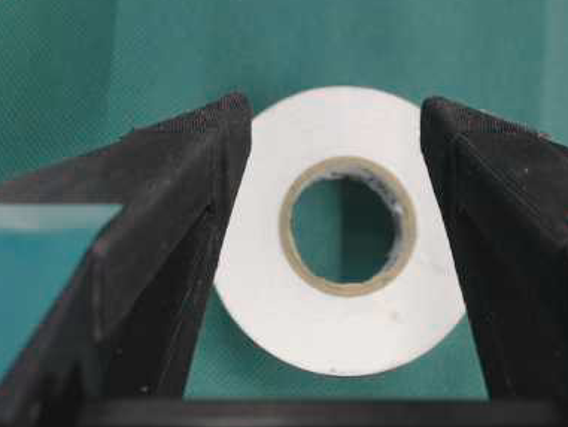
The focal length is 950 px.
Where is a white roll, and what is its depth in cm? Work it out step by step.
Location: (327, 133)
Opposite edges: (293, 96), (358, 375)
Span in pixels = sqrt((358 - 293)^2 + (375 - 96)^2) = 286 px
True span: about 7.6 cm
Distance from the camera = focal length * true span / span in pixels = 950 * 7.6 / 286 = 25.2 cm
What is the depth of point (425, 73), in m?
0.285
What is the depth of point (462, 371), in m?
0.266
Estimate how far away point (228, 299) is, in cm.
24.7
